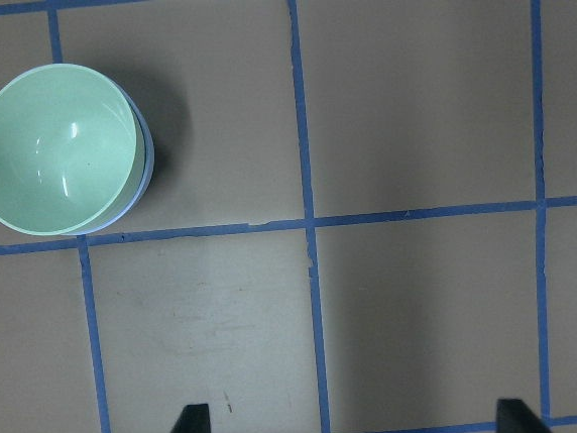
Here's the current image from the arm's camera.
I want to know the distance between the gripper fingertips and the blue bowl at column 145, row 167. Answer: Estimated at 33.8 cm.
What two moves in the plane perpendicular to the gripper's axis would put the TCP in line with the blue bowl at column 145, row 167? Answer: The gripper should go 16.6 cm to the left and 9.9 cm up.
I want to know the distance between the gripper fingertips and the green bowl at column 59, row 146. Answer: Estimated at 43.8 cm.
